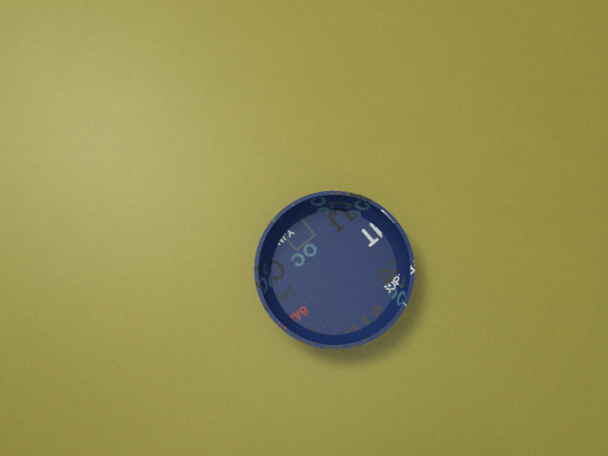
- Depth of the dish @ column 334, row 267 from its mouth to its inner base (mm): 10 mm
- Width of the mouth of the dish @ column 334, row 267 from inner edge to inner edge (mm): 67 mm
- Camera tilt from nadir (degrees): 14 degrees
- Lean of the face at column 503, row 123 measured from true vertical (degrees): 90 degrees
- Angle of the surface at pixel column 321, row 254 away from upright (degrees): 90 degrees
